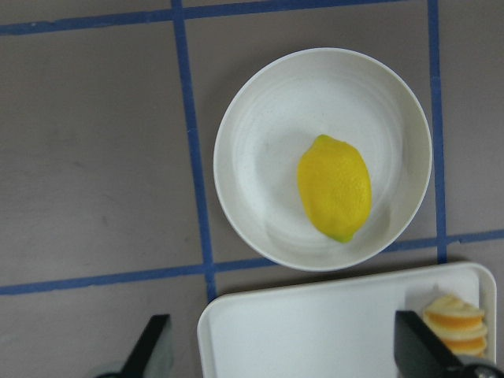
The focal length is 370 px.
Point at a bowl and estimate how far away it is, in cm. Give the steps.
Location: (339, 94)
Edge pixels: (322, 48), (322, 270)
Span in pixels = 270 - 48 = 222 px
True span: about 19.9 cm
Depth = focal length * true span / span in pixels = 370 * 19.9 / 222 = 33.2 cm
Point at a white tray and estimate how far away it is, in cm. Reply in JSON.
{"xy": [323, 330], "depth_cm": 37.6}
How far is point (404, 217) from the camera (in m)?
0.342
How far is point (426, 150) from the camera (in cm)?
33.4
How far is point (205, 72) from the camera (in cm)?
33.4
